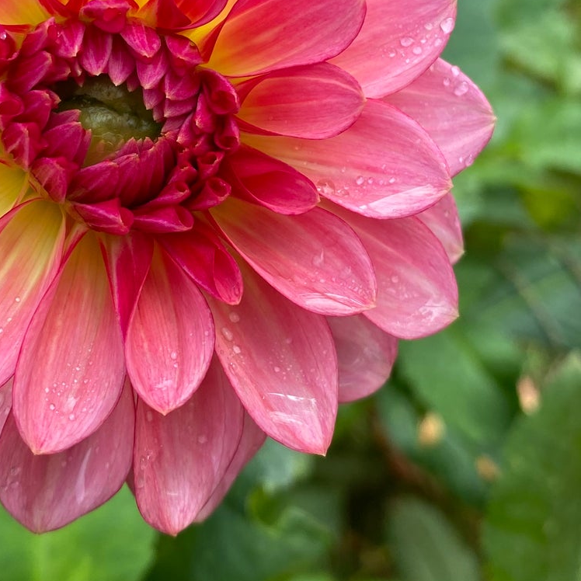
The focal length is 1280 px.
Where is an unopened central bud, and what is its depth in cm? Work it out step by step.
Position in the image: (109, 115)
Opposite edges: (55, 83), (155, 139)
Span in pixels = sqrt((155 - 55)^2 + (139 - 83)^2) = 115 px
Physical span: about 1.6 cm
Depth = focal length * physical span / span in pixels = 1280 * 1.6 / 115 = 17.8 cm
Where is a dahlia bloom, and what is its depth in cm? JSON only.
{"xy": [94, 125], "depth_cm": 17.7}
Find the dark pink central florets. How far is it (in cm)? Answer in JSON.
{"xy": [115, 116], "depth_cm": 17.7}
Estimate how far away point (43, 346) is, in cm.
16.3
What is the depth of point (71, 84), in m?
0.178
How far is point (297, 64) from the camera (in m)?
0.169
